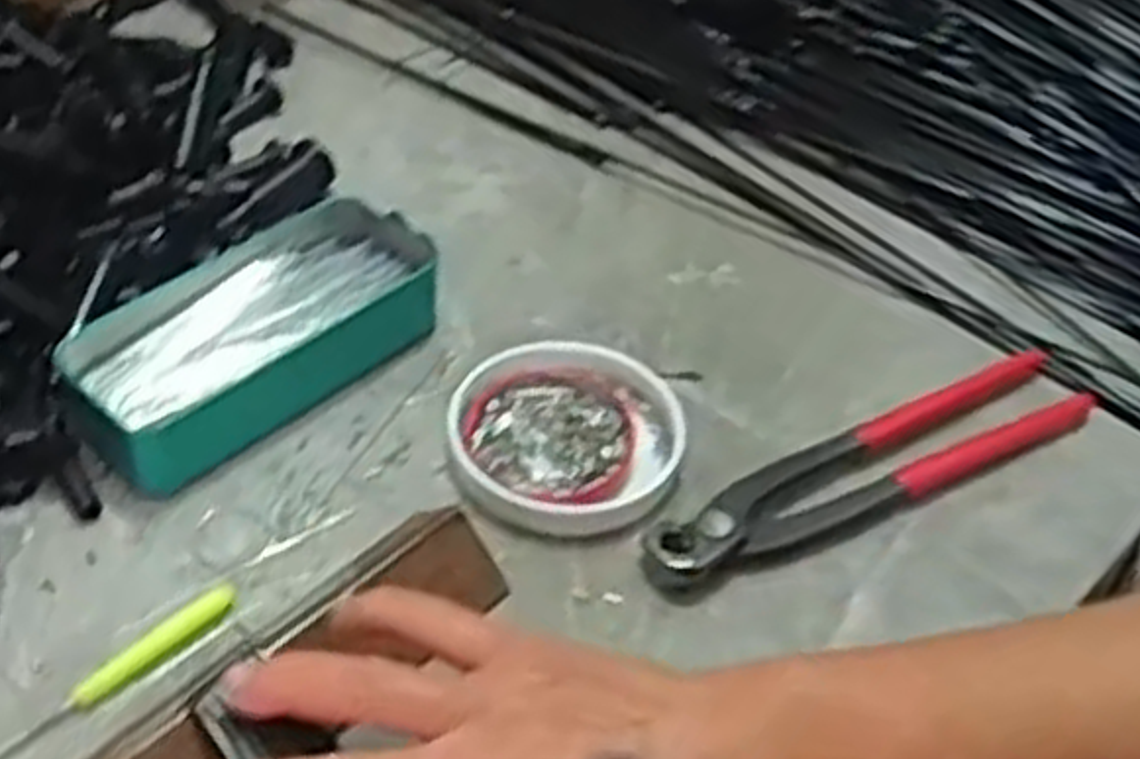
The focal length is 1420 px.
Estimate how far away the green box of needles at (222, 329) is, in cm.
57.3
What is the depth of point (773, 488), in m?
0.526
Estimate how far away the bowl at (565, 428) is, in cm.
54.3
